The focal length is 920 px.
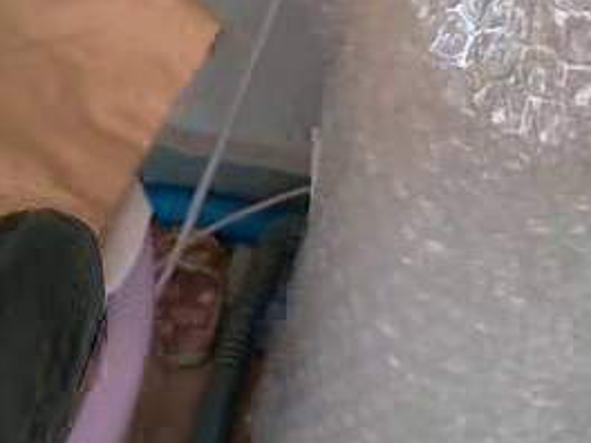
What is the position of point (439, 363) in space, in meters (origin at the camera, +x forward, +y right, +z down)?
(0.311, 0.049, 0.048)

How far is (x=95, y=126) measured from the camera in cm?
29.2

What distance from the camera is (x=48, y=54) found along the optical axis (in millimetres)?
295

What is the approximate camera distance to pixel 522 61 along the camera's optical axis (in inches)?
9.02

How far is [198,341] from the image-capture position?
96.0 centimetres

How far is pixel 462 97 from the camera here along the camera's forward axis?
252 millimetres

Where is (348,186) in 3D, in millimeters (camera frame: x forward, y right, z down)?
(328, 19, -12)

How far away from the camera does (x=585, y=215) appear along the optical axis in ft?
0.794

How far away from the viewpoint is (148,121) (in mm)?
299

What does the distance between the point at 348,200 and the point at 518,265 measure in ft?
0.271

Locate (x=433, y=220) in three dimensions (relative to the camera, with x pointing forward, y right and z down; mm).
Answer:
(283, 43, 0)

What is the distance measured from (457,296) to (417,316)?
0.084 ft

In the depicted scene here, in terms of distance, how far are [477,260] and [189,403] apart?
2.292ft

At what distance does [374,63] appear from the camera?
289 mm

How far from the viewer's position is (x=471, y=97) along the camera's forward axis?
0.249m
